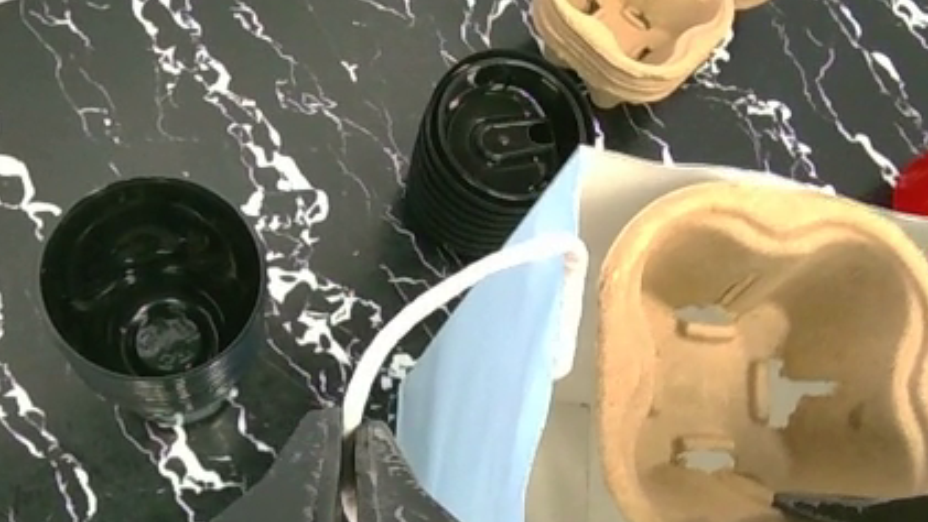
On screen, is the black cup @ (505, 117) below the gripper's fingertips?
No.

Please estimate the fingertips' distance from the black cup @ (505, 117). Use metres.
~0.350 m.

